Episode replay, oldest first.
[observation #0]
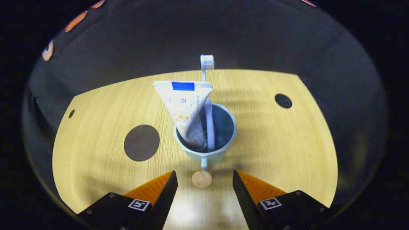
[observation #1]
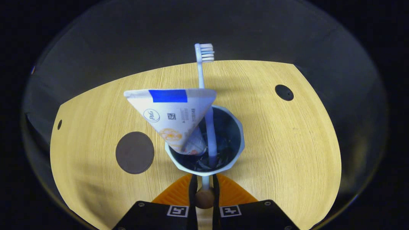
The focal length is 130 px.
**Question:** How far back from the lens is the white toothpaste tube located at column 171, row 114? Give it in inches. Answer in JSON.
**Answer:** {"result_in": 2.4}

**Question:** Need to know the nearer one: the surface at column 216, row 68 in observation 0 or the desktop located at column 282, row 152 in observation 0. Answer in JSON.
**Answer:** {"result": "desktop located at column 282, row 152 in observation 0"}

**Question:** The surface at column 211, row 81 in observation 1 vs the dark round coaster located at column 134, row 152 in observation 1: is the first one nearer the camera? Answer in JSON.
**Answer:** {"result": false}

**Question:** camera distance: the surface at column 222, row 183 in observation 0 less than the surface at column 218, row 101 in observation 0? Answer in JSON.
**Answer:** {"result": true}

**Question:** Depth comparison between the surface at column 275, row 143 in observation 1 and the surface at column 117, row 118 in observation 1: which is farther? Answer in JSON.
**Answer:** {"result": "surface at column 117, row 118 in observation 1"}

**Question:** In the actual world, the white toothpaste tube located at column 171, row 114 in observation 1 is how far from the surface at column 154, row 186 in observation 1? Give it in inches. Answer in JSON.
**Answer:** {"result_in": 7.2}

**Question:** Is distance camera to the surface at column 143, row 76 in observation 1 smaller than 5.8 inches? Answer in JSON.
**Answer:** {"result": false}

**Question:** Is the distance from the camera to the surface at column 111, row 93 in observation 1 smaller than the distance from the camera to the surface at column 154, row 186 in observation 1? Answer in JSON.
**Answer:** {"result": false}

